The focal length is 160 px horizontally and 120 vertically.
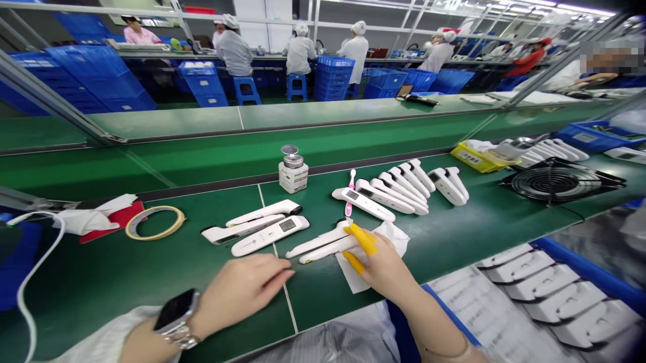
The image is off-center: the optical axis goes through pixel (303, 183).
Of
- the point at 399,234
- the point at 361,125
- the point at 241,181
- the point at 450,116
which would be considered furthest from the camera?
the point at 450,116

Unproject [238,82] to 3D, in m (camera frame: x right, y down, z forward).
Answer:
(-0.870, -1.793, 2.111)

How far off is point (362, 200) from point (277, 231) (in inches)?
7.97

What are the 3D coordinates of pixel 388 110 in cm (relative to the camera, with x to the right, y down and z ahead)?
(48.8, -54.8, 89.5)

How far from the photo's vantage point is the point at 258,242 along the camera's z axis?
28.7 cm

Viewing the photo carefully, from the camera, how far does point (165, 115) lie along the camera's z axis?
70.0 cm

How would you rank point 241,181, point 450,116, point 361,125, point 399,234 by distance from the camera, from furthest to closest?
point 450,116, point 361,125, point 241,181, point 399,234

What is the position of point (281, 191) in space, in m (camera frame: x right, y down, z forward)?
(-0.056, 0.030, 0.402)

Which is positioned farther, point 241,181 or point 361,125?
point 361,125

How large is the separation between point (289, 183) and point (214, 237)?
193 mm

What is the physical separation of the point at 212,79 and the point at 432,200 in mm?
2874

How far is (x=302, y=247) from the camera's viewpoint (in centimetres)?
27.4

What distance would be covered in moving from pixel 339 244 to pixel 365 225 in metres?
0.102

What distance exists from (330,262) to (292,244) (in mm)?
80

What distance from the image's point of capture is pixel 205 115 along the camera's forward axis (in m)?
0.714

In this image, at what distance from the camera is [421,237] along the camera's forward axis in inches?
13.05

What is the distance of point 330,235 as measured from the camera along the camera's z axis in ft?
0.955

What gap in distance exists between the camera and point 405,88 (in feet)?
9.361

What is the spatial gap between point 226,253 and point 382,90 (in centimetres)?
385.0

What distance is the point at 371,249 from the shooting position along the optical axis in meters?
0.231

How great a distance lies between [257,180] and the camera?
1.404 feet
